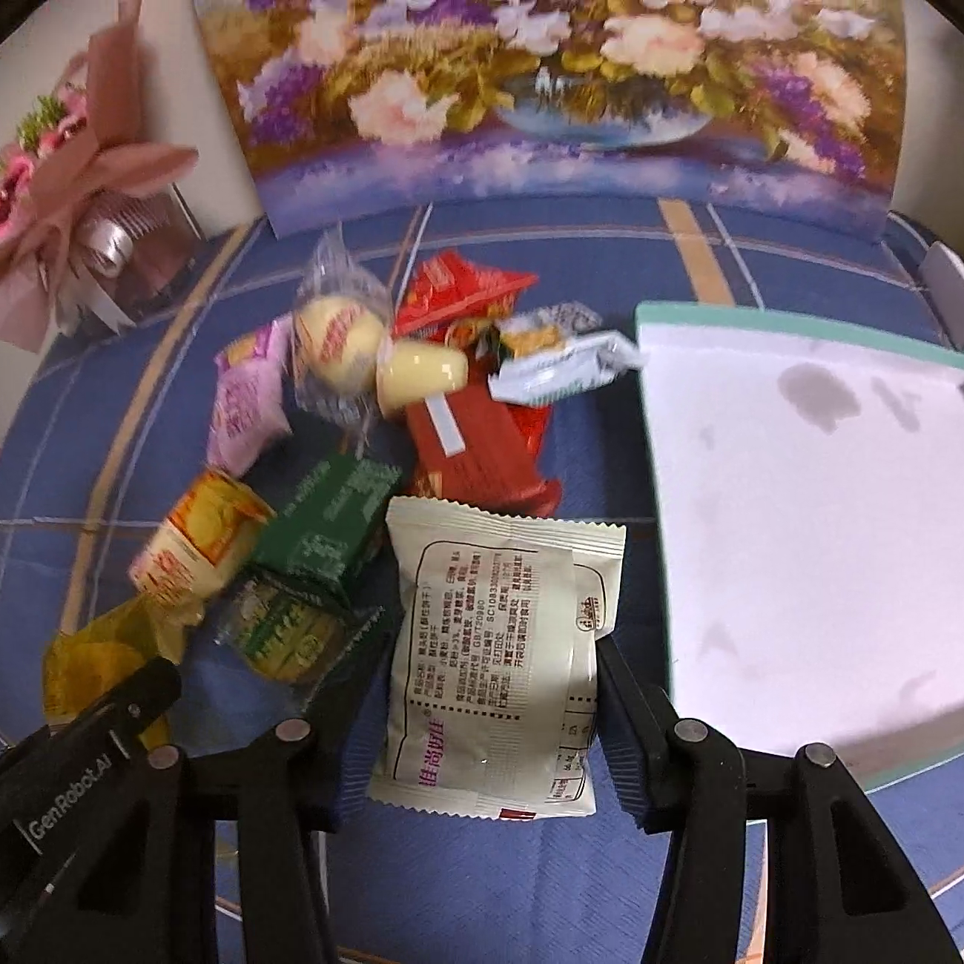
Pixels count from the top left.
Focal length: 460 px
**Question:** Which would survive longer if the image were gradually cropped from the right: the green box-like pack at pixel x=330, y=527 or the flat cream packet at pixel x=500, y=653?
**Answer:** the green box-like pack

**Question:** If a lamp at the camera lit two equally pale objects, which would get more light, the green box-like pack at pixel x=330, y=527 or the flat cream packet at pixel x=500, y=653?
**Answer:** the flat cream packet

